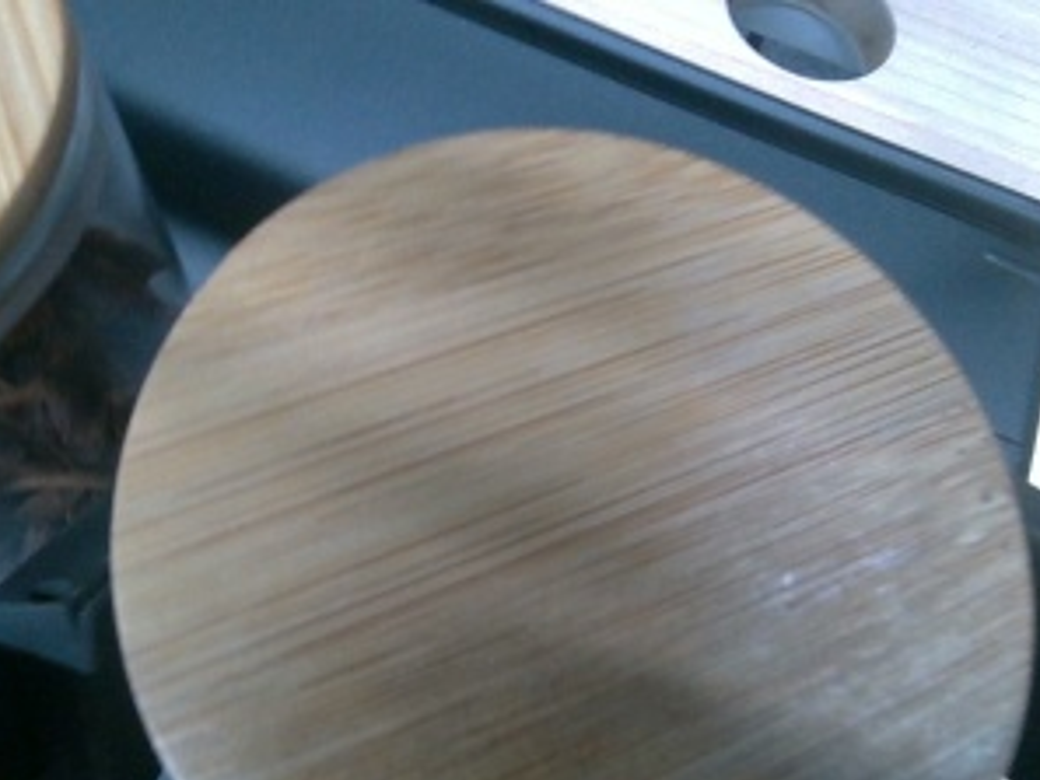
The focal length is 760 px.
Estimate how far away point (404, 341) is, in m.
0.061
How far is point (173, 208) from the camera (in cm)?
16.0
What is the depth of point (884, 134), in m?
0.204
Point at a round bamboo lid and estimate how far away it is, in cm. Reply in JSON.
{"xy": [576, 508], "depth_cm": 5.7}
